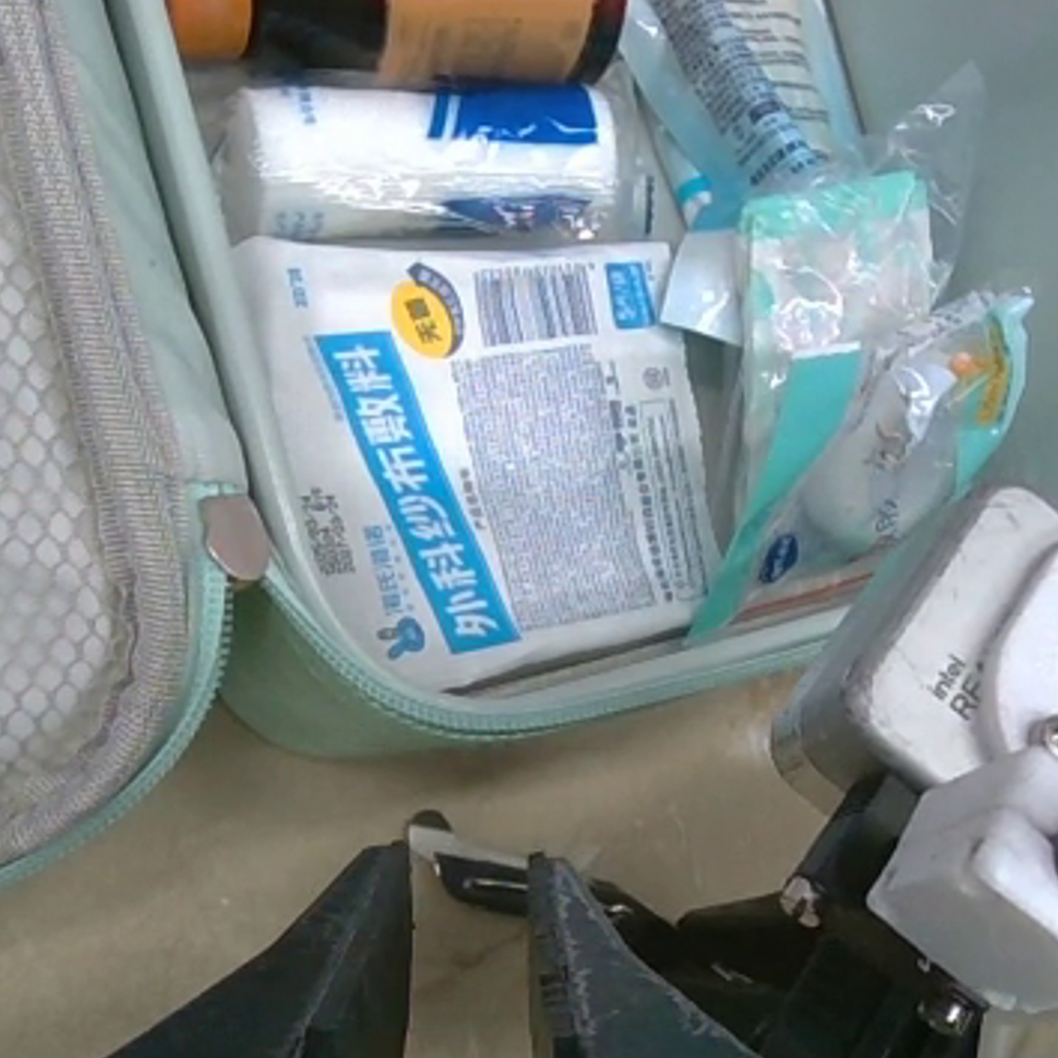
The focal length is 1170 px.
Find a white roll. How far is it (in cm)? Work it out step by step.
Position in the image: (327, 165)
Opposite edges: (424, 94), (424, 234)
Size in pixels = 234 - 94 = 140 px
Real size ~ 2.9 cm
Distance = focal length * real size / size in pixels = 1170 * 2.9 / 140 = 24.2 cm
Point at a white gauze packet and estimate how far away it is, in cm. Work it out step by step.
Position in the image: (488, 407)
Opposite edges: (451, 253), (525, 668)
Size in pixels = sqrt((525 - 451)**2 + (668 - 253)**2) = 422 px
Real size ~ 9.1 cm
Distance = focal length * real size / size in pixels = 1170 * 9.1 / 422 = 25.2 cm
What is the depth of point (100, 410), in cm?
15.9
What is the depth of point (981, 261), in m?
0.297
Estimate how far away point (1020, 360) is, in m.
0.275
